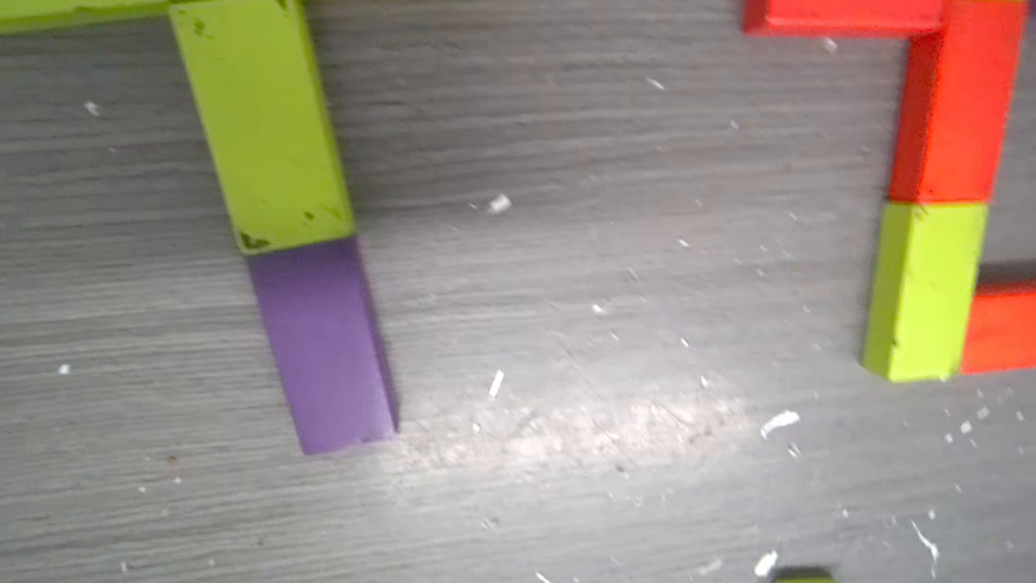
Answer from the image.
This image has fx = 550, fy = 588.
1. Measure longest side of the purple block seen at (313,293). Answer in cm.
Along its longest axis, the purple block seen at (313,293) measures 5.8 centimeters.
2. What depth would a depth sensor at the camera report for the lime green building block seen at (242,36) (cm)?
The lime green building block seen at (242,36) is at a depth of 14.4 centimeters.
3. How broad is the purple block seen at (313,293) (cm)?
Width-wise, the purple block seen at (313,293) comes in at 3.1 centimeters.
